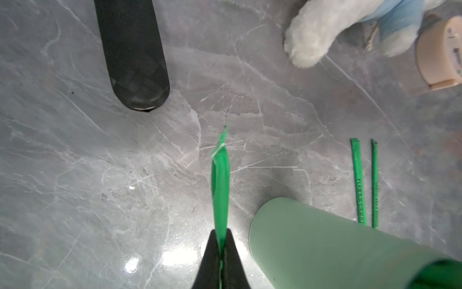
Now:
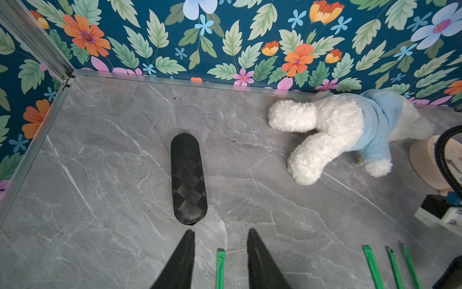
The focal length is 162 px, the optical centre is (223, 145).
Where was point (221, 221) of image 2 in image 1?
[192, 111]
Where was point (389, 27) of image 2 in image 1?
out of view
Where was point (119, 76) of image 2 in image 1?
out of view
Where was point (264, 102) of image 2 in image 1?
out of view
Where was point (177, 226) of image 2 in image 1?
[127, 116]
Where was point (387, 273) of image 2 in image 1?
[366, 162]
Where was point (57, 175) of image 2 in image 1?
out of view
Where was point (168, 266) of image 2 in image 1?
on the gripper
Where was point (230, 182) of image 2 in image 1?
[204, 59]
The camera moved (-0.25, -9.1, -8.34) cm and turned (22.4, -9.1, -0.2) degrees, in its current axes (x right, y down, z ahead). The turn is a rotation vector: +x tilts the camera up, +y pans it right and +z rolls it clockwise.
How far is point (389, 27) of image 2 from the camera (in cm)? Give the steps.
In image 1: out of view, so can't triangulate
Depth by eye: about 32.7 cm
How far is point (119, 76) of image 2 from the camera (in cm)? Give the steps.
In image 1: out of view, so can't triangulate
Depth by eye: about 42.1 cm
